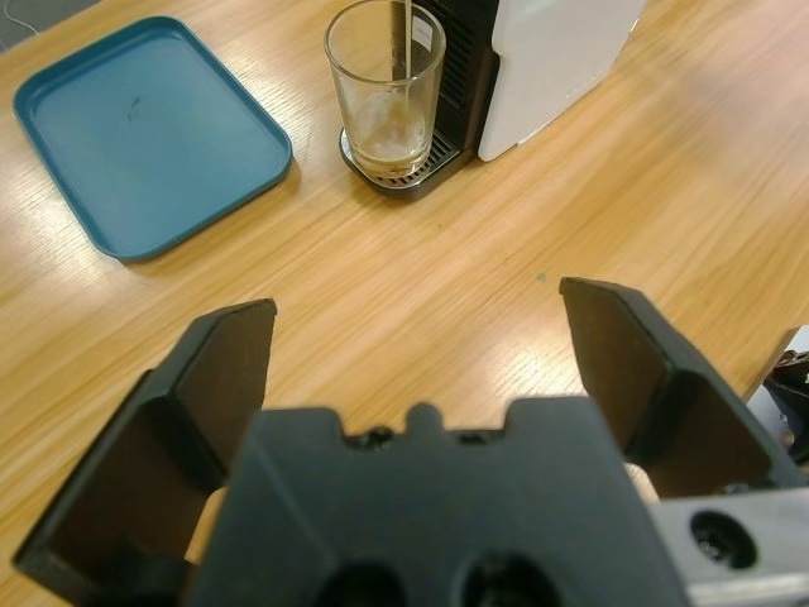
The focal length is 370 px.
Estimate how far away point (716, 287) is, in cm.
30.5
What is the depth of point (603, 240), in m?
0.313
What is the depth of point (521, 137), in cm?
33.2
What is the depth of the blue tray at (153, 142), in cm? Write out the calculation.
Real span ≈ 17.2 cm
Opposite edges: (60, 187), (236, 80)
Apparent span = √((236 - 60)² + (187 - 80)²) = 206 px
Depth = focal length · real span / apparent span = 370 · 17.2 / 206 = 30.9 cm
